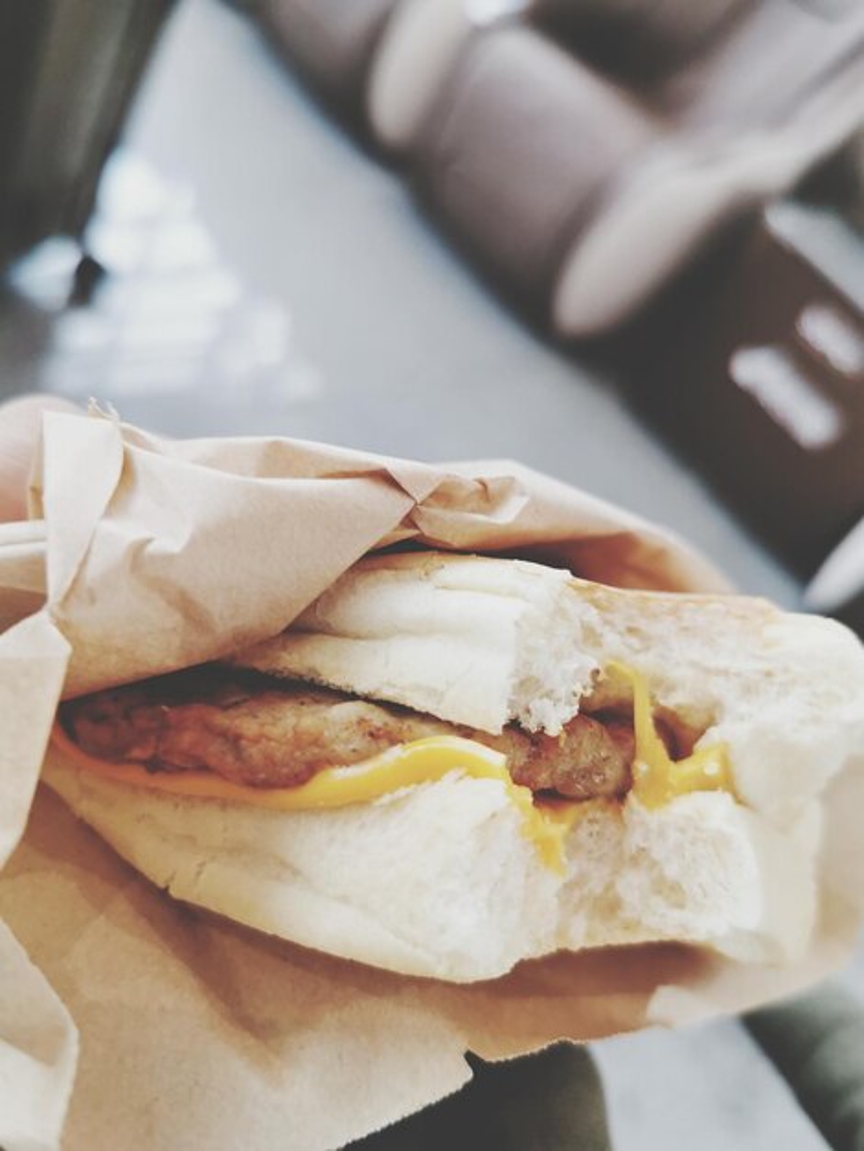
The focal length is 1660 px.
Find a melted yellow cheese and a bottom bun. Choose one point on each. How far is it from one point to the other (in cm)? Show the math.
Melted yellow cheese: pixel (440, 763), depth ~ 21.2 cm
Bottom bun: pixel (464, 874), depth ~ 20.7 cm
Offset across the image ~ 1.4 cm
Depth offset = 21.2 - 20.7 = 0.5 cm
Distance = sqrt(offset across the image**2 + depth offset**2) = sqrt(1.4**2 + 0.5**2) = 1.5 cm
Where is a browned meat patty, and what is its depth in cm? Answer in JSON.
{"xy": [317, 734], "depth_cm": 21.5}
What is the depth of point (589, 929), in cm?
22.8
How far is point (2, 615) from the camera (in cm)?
21.8
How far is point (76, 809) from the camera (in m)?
0.228
